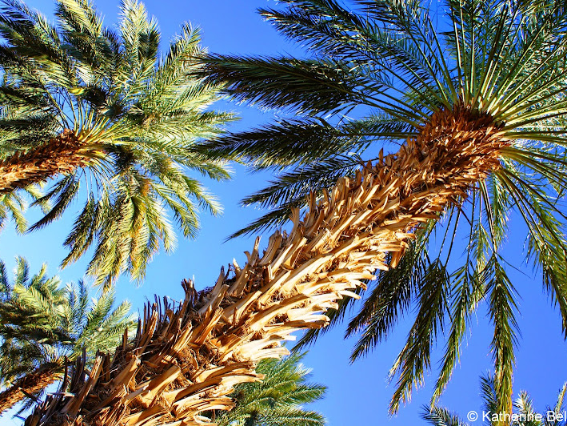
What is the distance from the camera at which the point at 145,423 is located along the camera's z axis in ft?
5.85

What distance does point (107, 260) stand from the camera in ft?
35.6

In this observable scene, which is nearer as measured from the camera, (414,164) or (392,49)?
(414,164)

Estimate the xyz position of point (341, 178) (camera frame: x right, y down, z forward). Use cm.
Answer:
(48, -29, 350)

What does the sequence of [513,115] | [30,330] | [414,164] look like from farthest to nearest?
[30,330] > [513,115] > [414,164]

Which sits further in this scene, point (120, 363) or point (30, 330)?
point (30, 330)

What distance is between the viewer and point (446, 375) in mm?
6570

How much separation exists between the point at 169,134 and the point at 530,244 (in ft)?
27.5

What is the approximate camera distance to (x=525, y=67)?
646 cm

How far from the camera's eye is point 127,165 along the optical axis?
1115cm

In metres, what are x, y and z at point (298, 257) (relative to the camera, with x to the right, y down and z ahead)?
(0.10, 0.28, 2.74)

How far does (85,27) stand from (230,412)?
32.0 feet

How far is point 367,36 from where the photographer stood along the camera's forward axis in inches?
250

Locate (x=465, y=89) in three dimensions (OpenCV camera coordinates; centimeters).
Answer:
(233, -158, 543)

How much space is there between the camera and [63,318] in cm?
1288

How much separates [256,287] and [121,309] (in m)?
12.7

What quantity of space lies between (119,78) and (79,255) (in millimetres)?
4749

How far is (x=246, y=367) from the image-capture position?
2129 millimetres

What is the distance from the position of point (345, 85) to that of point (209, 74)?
1.91 m

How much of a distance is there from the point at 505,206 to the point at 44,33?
35.3 ft

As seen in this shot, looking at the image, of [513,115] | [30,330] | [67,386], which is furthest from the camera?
[30,330]

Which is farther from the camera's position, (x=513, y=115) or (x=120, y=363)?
(x=513, y=115)

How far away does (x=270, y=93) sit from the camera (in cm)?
595
